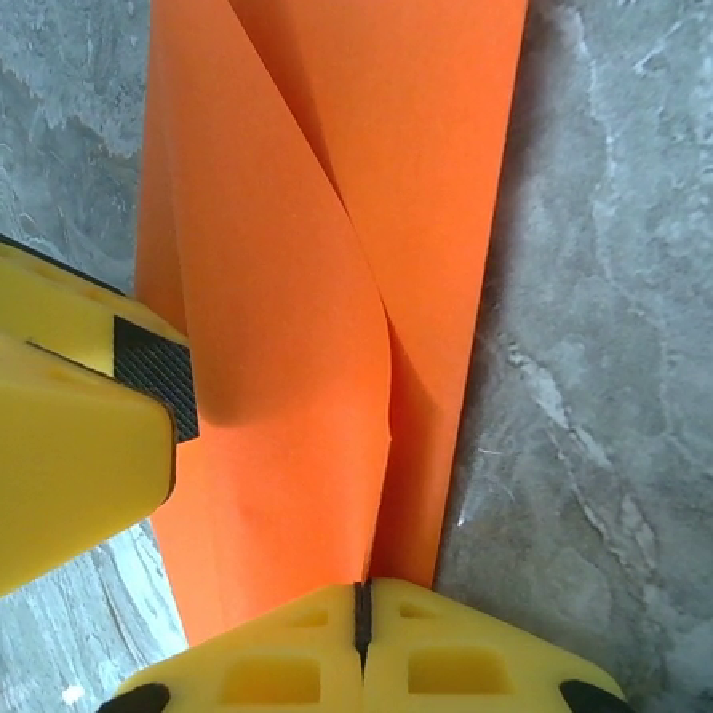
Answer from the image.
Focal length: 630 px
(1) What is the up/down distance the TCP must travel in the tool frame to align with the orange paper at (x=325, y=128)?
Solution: 66 millimetres up.
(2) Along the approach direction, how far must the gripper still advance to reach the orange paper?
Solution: 29 millimetres.
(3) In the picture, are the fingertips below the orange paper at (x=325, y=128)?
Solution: Yes.
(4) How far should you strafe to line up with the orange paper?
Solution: 6 millimetres left.
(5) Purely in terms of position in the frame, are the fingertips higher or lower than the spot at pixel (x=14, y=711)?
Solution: Higher.
